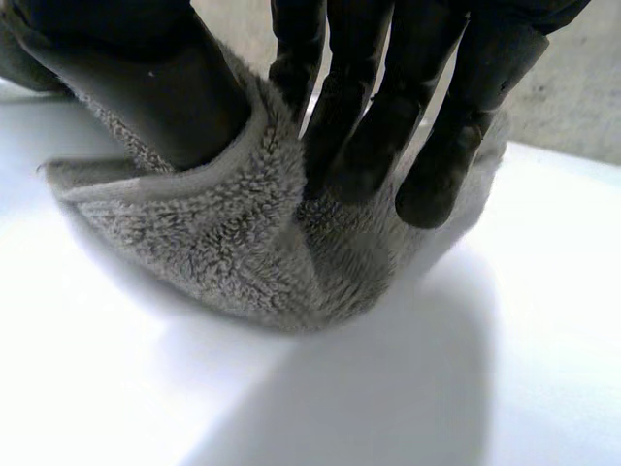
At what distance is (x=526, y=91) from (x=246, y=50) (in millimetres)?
500

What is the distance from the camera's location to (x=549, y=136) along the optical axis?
1.764ft

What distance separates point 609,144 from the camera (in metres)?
0.506

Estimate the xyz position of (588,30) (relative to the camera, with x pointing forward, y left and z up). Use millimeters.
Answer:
(481, -357, 253)

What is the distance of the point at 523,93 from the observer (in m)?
0.537

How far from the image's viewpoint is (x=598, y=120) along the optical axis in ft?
1.655

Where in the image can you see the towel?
(233, 253)

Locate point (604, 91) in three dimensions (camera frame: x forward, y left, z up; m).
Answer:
(0.492, -0.387, 0.179)

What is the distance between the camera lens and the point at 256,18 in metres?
0.709

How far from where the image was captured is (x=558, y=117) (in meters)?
0.526

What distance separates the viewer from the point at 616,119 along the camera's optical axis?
19.48 inches

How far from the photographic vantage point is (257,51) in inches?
28.79
